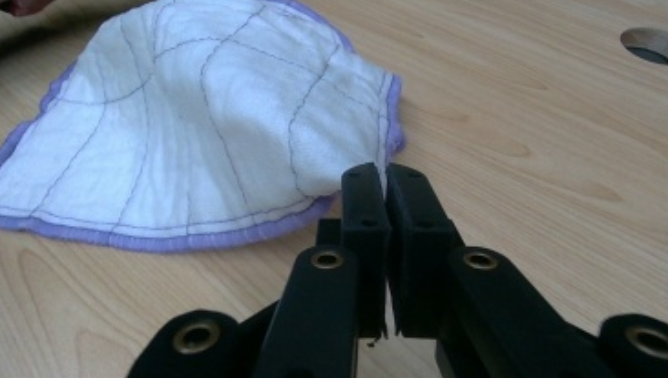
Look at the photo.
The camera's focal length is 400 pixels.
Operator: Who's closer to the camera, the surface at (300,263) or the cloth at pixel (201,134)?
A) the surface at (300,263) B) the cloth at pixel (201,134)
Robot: A
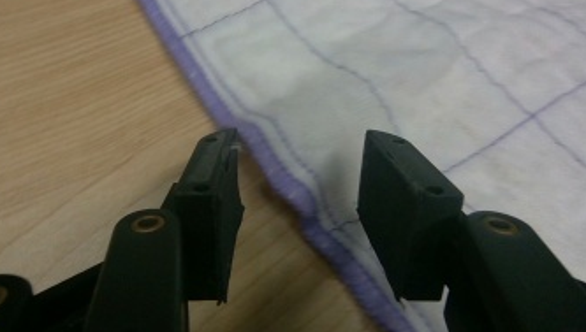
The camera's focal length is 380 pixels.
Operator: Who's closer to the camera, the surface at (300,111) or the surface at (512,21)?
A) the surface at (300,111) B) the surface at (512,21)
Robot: A
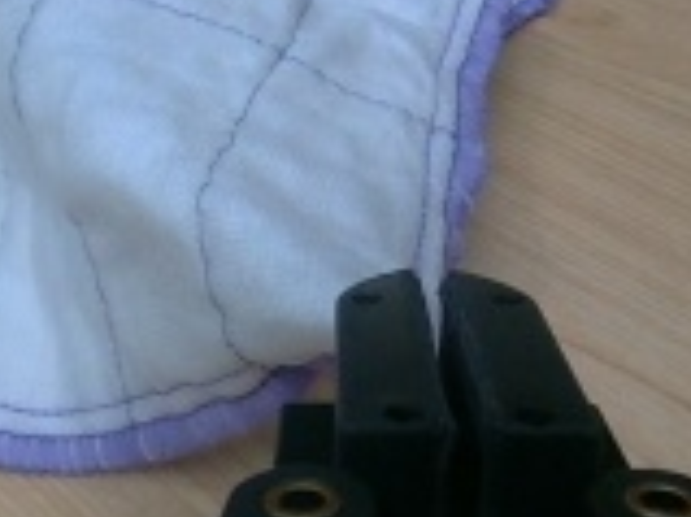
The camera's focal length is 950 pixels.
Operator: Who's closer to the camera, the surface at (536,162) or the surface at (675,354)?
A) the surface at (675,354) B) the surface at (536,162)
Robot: A
